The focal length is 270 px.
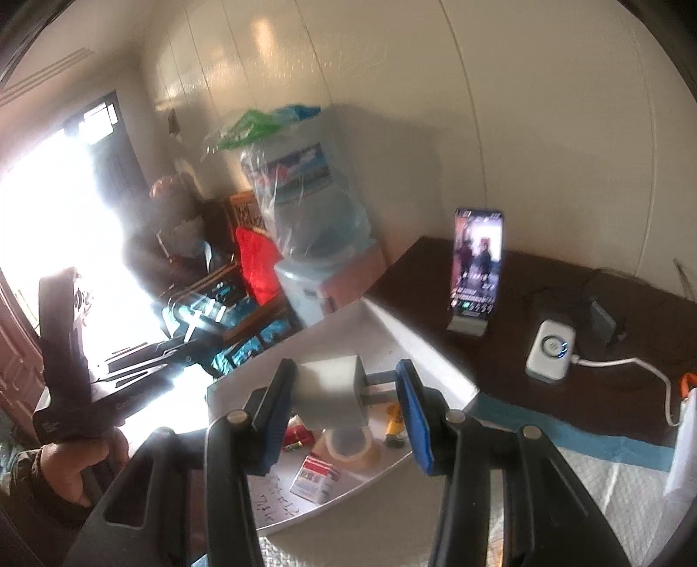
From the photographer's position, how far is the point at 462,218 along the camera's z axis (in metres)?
0.357

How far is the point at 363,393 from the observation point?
0.117 meters

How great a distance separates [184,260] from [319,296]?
1.666 meters

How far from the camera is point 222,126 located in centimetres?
50.8

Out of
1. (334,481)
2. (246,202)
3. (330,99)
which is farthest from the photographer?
(246,202)

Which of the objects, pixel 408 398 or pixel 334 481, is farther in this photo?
pixel 334 481

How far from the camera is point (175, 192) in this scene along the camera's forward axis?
1.863 metres

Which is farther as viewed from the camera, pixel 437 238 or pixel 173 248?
pixel 173 248

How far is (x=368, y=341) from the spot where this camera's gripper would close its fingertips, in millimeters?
294

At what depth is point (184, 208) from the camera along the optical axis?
6.242ft

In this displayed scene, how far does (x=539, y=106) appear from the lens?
0.306m

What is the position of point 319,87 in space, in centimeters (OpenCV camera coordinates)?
(-7.9, -59.4, 60.3)

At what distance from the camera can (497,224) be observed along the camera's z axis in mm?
327

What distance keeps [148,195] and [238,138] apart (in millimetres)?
2152

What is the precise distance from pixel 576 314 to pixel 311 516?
0.469 m

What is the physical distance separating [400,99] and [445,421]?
0.656 m

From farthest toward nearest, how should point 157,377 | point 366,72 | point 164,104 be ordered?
point 164,104, point 366,72, point 157,377

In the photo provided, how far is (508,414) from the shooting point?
0.823 ft

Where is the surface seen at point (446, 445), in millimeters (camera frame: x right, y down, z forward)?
(30, 46, 68)

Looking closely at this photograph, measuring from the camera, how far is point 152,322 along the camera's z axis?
1.868 metres

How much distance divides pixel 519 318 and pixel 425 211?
0.394 metres

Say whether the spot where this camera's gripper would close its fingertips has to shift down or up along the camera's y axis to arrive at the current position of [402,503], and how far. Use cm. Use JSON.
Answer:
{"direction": "down", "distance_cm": 18.1}

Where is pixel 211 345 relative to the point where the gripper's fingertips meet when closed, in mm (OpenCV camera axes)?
(-113, 6, 71)

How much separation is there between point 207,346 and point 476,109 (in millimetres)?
599

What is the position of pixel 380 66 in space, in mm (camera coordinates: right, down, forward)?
(80, -536, 462)

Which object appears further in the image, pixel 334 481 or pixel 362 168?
pixel 362 168

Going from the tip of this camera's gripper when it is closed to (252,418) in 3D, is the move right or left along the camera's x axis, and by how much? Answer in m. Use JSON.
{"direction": "left", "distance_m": 0.032}
